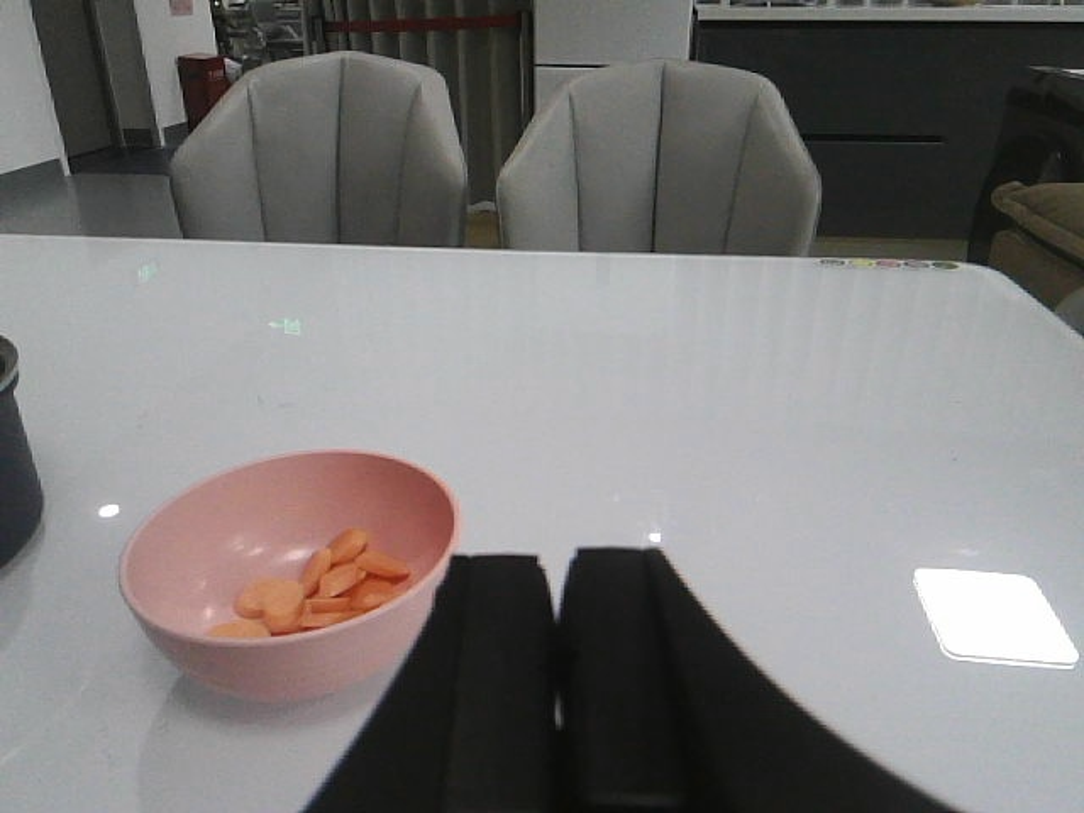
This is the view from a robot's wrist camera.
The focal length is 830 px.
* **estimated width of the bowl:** 4.9 in.
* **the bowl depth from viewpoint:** 15.2 in.
